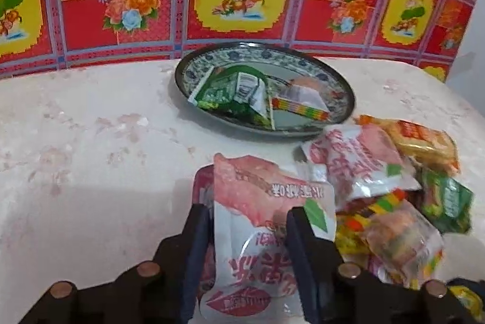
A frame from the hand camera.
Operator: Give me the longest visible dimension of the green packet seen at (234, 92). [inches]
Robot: 2.4 inches.
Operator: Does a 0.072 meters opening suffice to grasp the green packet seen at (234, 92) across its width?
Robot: Yes.
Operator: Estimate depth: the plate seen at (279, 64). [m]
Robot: 0.339 meters.
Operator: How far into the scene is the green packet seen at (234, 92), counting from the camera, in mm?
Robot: 221 millimeters.
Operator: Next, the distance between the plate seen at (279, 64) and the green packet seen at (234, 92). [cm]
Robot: 13.8 centimeters.
